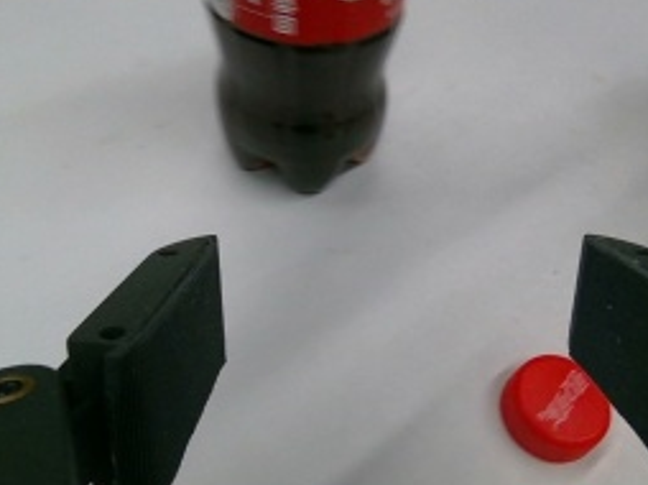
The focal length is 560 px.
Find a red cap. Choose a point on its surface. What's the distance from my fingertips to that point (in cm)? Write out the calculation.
Where the fingertips would meet: pixel (411, 278), depth ≈ 11.2 cm
Red cap: pixel (554, 409), depth ≈ 15.9 cm
Ahead = object depth − fingertip depth = 15.9 − 11.2 = 4.7 cm
Right of the fingertips ≈ 4.5 cm
Down from the fingertips ≈ 3.9 cm
Distance = √(ahead² + right² + down²) = √(4.7² + 4.5² + 3.9²) = 7.6 cm
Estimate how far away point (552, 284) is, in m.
0.197
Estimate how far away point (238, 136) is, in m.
0.193
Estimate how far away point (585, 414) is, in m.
0.159
